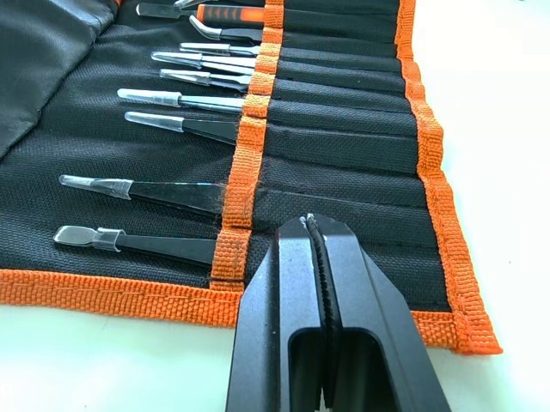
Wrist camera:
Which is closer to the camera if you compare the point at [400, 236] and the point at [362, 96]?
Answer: point at [400, 236]
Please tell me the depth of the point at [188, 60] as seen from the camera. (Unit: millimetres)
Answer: 159
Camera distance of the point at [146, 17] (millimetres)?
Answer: 183
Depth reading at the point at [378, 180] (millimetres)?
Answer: 122
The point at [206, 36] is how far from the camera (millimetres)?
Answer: 178
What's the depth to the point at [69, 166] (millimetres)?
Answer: 117
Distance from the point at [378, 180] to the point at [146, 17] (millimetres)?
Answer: 155
